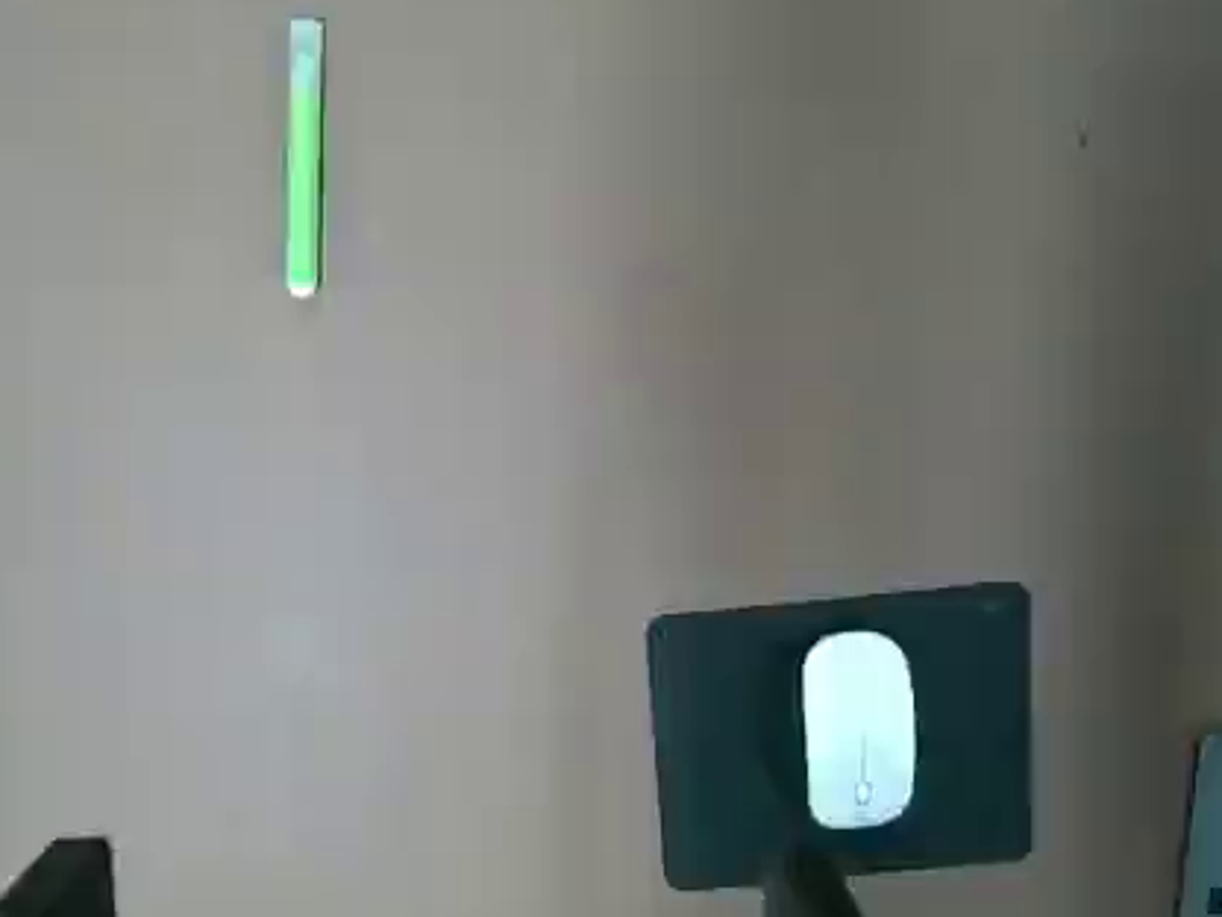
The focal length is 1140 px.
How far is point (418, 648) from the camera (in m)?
0.617
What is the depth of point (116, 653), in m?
0.618
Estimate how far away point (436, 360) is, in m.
0.589
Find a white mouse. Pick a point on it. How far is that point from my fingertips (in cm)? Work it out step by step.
Where the fingertips would meet: at (447, 862), depth ~ 15.6 cm
White mouse: at (859, 680), depth ~ 60.0 cm
Ahead = object depth - fingertip depth = 60.0 - 15.6 = 44.4 cm
Right of the fingertips ~ 19.3 cm
Down from the fingertips ~ 4.8 cm
Distance = sqrt(ahead**2 + right**2 + down**2) = sqrt(44.4**2 + 19.3**2 + 4.8**2) = 48.7 cm
